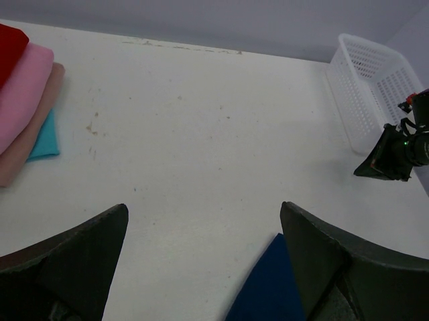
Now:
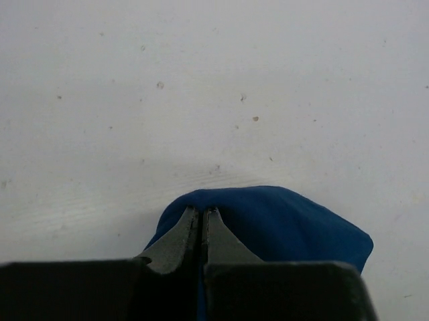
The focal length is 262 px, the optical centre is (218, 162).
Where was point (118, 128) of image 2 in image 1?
[160, 114]
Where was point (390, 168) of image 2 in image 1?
[297, 146]
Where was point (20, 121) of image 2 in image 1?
[111, 106]
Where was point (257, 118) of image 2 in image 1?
[228, 117]
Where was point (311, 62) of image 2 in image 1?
[253, 95]
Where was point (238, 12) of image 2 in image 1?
[216, 69]
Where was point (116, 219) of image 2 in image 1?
[162, 156]
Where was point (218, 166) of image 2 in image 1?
[211, 136]
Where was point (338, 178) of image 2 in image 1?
[271, 148]
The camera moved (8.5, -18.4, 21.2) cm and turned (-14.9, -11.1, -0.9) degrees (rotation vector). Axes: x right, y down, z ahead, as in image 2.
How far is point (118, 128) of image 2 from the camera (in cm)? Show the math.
Match in image 1: (160, 114)
Lens distortion: small
Without the rotation = (160, 114) rotated by (14.9, 11.1, 0.9) degrees = (211, 40)
Shift in x = 211 - 118 = 93 px
Pixels from centre = 211 - 218 = -7 px
Depth = (focal length * move right - pixels from centre * move ahead) / shift = (262 * 8.5 - (-7) * 21.2) / 93 = (2227 - (-148.4)) / 93 = 2375.4 / 93 = 25.5 cm
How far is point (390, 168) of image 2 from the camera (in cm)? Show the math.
Match in image 1: (297, 146)
Lens distortion: small
Without the rotation = (297, 146) rotated by (14.9, 11.1, 0.9) degrees = (364, 72)
Shift in y = 72 - 168 = -96 px
Pixels from centre = 72 - 162 = -90 px
Depth = (focal length * move down - pixels from centre * move ahead) / shift = (262 * (-18.4) - (-90) * 21.2) / (-96) = (-4820.8 - (-1908)) / (-96) = -2912.8 / (-96) = 30.3 cm
